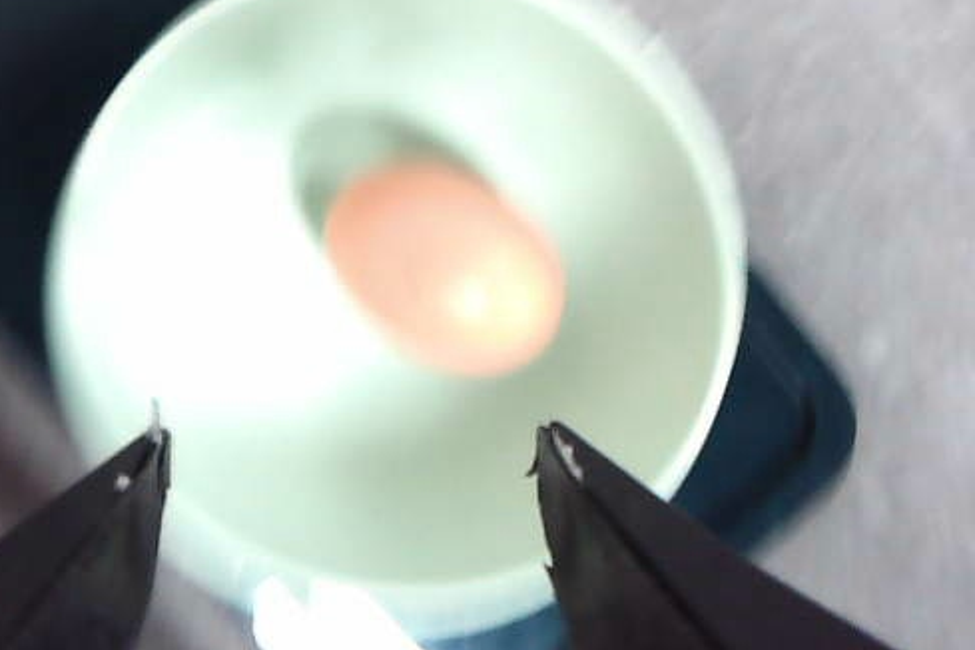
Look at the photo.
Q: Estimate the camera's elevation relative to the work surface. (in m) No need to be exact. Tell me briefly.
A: The camera is at 0.23 m.
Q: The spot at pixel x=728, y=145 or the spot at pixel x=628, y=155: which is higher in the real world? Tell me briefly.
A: The spot at pixel x=628, y=155 is higher.
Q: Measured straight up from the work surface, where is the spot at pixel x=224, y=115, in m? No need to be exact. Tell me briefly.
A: Its height is 0.03 m.
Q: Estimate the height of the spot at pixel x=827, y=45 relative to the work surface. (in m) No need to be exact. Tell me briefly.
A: It's 0.00 m up.
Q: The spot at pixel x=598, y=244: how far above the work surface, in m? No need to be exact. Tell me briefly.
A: It's 0.03 m up.
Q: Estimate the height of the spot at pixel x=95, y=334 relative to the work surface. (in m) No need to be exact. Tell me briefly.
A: Its height is 0.05 m.
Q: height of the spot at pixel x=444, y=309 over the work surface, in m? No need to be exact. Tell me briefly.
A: Its height is 0.03 m.
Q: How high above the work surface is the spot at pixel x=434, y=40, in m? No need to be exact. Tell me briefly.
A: Its height is 0.04 m.
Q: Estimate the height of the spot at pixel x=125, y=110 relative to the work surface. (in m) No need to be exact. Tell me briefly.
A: Its height is 0.06 m.
